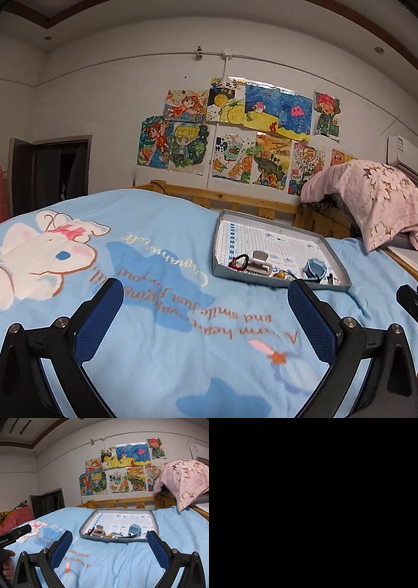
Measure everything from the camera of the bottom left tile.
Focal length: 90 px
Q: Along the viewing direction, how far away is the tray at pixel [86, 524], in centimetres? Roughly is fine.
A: 45 cm.
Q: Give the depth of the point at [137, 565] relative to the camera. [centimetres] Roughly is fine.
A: 19 cm.
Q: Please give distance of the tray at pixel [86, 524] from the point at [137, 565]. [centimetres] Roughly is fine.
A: 33 cm.
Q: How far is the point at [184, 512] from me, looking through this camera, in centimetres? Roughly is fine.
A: 32 cm.
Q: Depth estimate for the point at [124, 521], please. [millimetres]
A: 450 mm.
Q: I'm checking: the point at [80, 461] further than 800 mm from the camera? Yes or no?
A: Yes.
